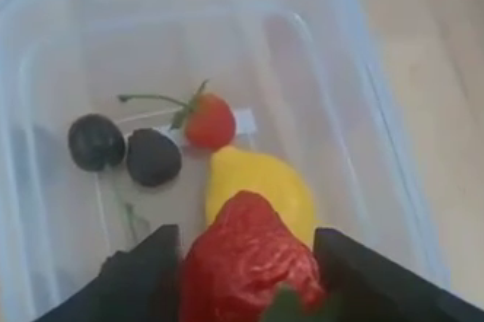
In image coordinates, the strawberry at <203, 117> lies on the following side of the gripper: left.
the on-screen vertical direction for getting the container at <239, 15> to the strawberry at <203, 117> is down
